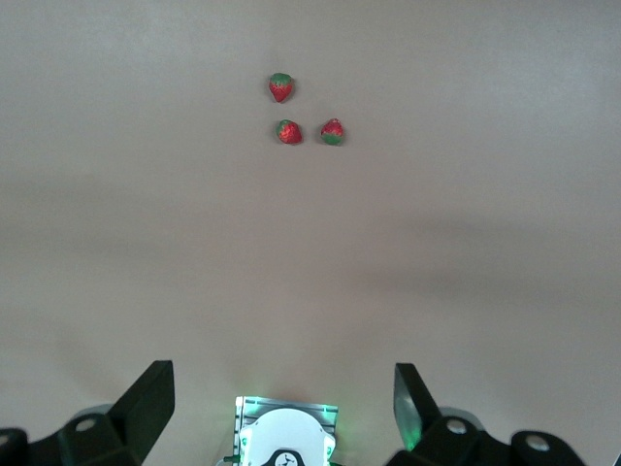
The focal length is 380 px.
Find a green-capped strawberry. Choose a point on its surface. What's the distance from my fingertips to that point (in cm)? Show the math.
Where the fingertips would meet: at (288, 371), depth ~ 16.4 cm
Green-capped strawberry: at (281, 83), depth ~ 51.8 cm
Ahead = object depth - fingertip depth = 51.8 - 16.4 = 35.4 cm
Right of the fingertips ~ -3.2 cm
Down from the fingertips ~ -26.9 cm
Straight-line distance = sqrt(ahead**2 + right**2 + down**2) = sqrt(35.4**2 + (-3.2)**2 + (-26.9)**2) = 44.6 cm
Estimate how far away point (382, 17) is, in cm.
50.8
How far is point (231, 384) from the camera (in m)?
0.706
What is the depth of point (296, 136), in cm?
55.0
